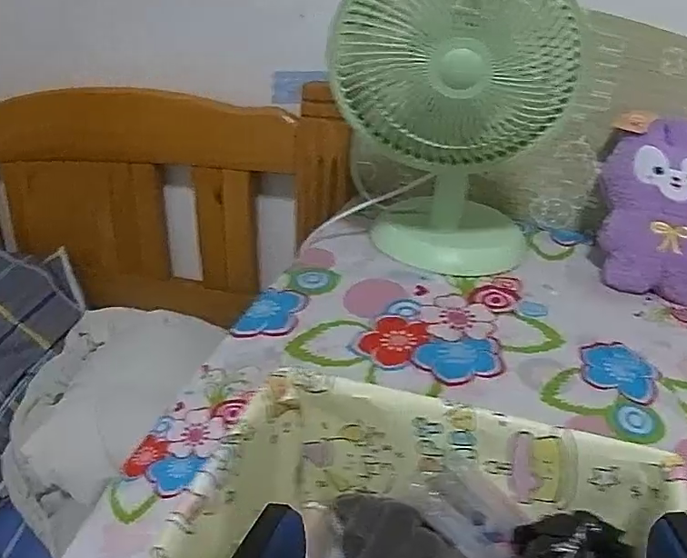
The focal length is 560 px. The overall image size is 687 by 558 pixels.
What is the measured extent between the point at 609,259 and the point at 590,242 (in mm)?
98

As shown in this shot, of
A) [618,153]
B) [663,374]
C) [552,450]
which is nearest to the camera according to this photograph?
[552,450]

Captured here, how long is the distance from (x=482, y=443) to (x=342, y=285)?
11.99 inches

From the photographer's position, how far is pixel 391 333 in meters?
0.462

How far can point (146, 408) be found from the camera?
48.7 cm

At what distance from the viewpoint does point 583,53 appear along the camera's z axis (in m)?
0.414

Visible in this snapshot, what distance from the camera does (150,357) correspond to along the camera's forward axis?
1.834 ft

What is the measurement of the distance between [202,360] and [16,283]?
47.6cm

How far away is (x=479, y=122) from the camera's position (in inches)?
17.62

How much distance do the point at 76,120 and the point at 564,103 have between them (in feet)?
2.349

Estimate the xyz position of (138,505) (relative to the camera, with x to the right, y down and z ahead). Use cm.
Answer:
(-13.0, 12.8, 30.3)

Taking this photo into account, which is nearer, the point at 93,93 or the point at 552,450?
the point at 552,450

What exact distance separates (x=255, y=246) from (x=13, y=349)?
398 mm

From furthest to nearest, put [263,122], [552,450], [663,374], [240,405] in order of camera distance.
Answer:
[263,122], [663,374], [240,405], [552,450]

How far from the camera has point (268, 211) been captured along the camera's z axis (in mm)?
794

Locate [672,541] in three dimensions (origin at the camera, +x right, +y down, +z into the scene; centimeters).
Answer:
(6.2, 5.0, 8.5)

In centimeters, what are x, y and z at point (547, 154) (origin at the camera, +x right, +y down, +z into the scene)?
(24.5, -16.0, 65.1)

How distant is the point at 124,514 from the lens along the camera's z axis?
0.971 feet

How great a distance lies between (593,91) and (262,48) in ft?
1.385

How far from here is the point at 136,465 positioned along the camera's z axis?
33.0 cm

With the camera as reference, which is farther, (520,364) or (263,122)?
(263,122)

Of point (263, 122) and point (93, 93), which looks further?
point (93, 93)

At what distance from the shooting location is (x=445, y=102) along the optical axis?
0.437 meters
